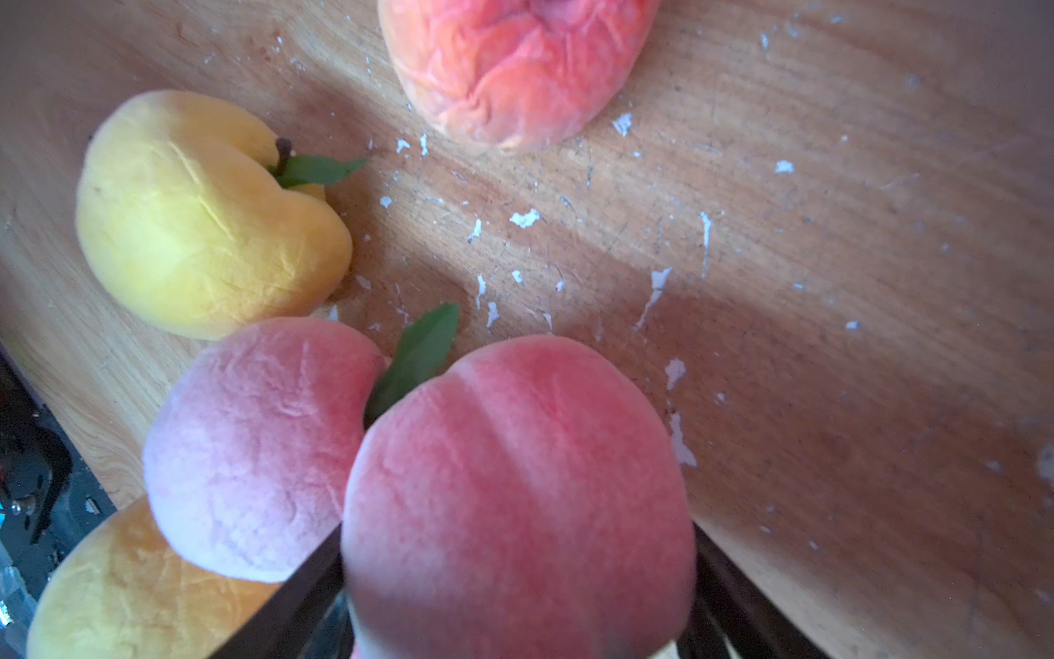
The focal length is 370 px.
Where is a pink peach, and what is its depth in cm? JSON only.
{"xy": [517, 545], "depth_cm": 6.3}
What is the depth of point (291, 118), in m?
0.177
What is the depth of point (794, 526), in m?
0.110
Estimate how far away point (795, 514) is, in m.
0.110
